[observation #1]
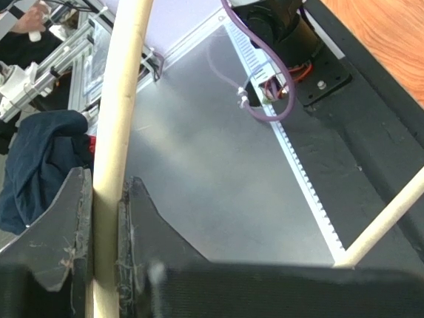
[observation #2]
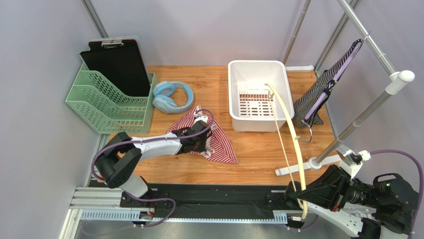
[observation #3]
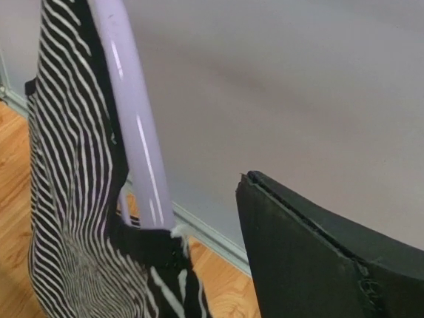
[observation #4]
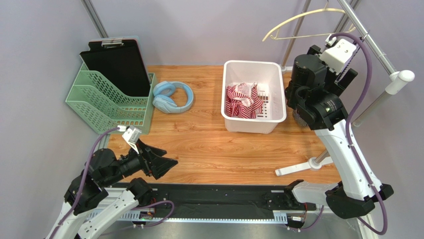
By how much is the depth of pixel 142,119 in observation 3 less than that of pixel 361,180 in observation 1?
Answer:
39.8 centimetres
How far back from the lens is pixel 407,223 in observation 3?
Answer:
about 48.8 centimetres
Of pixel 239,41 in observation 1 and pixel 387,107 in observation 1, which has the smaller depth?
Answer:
pixel 387,107 in observation 1
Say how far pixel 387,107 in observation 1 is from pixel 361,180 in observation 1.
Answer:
about 10.0 centimetres
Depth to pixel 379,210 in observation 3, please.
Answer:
about 49.7 centimetres
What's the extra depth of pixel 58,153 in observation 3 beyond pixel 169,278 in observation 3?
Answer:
about 17.4 centimetres
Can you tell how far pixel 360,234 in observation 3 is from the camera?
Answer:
about 10.1 centimetres
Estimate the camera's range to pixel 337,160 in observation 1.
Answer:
about 59.1 centimetres
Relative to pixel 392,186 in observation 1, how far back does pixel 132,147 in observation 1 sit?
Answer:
about 36.6 centimetres
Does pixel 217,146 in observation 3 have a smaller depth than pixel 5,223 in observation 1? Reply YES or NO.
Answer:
YES
